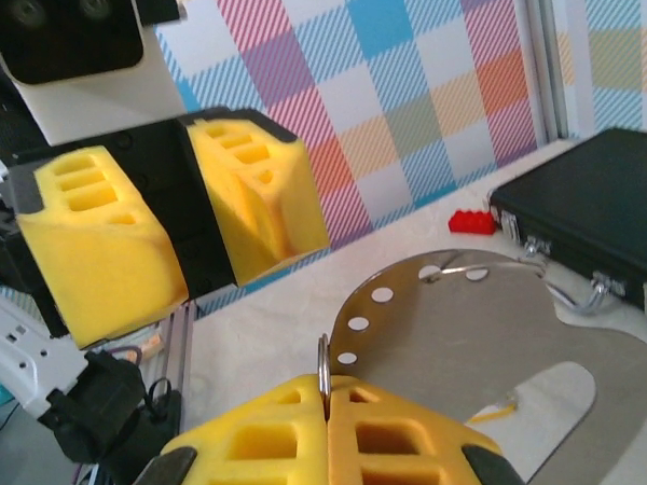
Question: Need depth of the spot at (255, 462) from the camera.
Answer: 6.0 cm.

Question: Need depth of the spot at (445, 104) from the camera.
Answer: 72.6 cm.

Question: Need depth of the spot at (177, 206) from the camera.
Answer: 15.6 cm.

